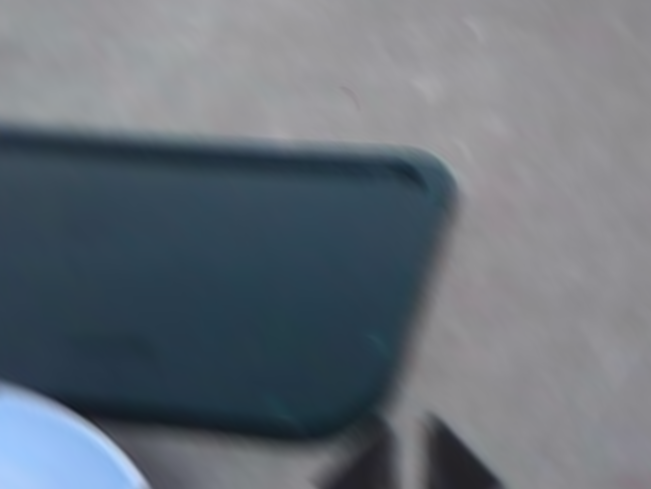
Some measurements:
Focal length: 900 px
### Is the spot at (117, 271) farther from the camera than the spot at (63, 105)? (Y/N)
N

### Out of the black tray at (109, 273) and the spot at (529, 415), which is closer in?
The spot at (529, 415)

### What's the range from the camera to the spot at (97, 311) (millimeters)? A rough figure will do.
330mm

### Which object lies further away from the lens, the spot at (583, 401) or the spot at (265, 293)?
The spot at (265, 293)

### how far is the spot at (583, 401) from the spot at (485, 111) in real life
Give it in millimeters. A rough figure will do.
201mm

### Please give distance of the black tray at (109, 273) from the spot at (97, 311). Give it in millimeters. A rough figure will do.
21mm

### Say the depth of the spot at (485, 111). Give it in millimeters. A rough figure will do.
442mm

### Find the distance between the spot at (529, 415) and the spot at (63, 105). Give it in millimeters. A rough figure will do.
315mm

